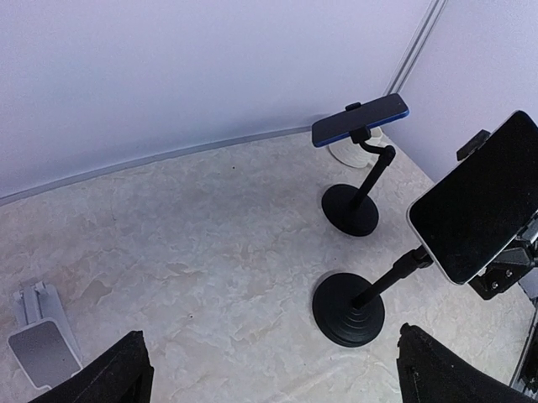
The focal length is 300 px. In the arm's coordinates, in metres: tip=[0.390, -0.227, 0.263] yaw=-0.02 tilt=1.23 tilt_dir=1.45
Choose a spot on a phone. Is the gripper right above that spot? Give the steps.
Phone: pixel (469, 216)
Going straight down, the gripper lands at: (211, 402)
Gap right in the picture ≈ 0.140 m
Gap up in the picture ≈ 0.082 m
Picture right, in the arm's axes = (cos(yaw), sin(yaw)) = (cos(-0.02), sin(-0.02)) = (1.000, -0.020)
Picture up, in the arm's axes = (-sin(yaw), cos(yaw)) = (0.020, 1.000)
Move = gap right * picture right + gap up * picture up = 0.140 * (1.000, -0.020) + 0.082 * (0.020, 1.000) = (0.142, 0.079) m
Target = tip + move = (0.390, -0.227) + (0.142, 0.079) = (0.532, -0.148) m
Distance to move = sqrt(0.142^2 + 0.079^2) = 0.162 m
Lined up (within 0.02 m)? 0.162 >= 0.02, so no
